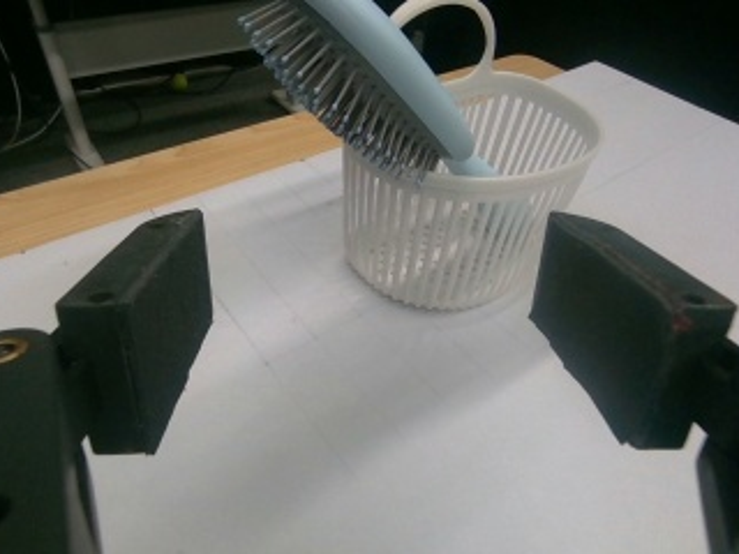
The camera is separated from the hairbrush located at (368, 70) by 176 mm.
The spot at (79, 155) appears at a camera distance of 1440 mm.
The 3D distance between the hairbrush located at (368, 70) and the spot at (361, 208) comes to 93 mm.
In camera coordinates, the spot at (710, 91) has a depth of 678 mm.
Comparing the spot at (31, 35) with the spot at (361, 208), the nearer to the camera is the spot at (361, 208).
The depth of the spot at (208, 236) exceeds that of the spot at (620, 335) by 230 mm.
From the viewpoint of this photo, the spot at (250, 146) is 433 mm away.
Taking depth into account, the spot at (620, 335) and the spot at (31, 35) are 1668 mm apart.
